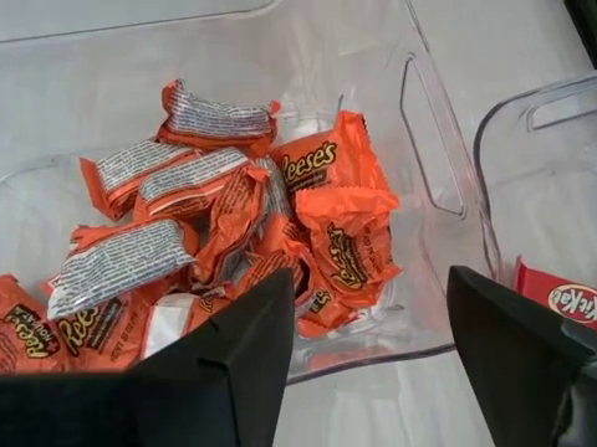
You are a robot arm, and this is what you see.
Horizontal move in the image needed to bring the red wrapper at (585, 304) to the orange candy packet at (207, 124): left.
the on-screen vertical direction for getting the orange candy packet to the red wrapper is down
